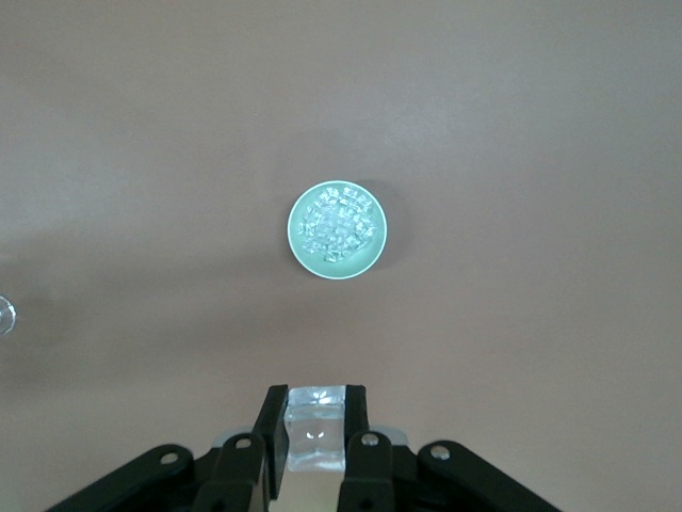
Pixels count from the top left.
Give me the depth of the point at (x=528, y=143). [inches]
22.9 inches
Depth of the point at (x=132, y=370) from the viewer? [inches]
26.2 inches
Length of the straight line joining the point at (x=221, y=157) and the point at (x=178, y=325)? [inches]
10.7 inches
i need the depth for the point at (x=638, y=475)
[inches]
26.7 inches
Work out how far the point at (x=229, y=38) is from the camera's viewpoint. [inches]
22.3 inches
Need depth of the point at (x=610, y=260) from the camera. [inches]
24.0 inches
how far away is the point at (x=528, y=143) from the point at (x=638, y=475)
[inches]
22.8 inches
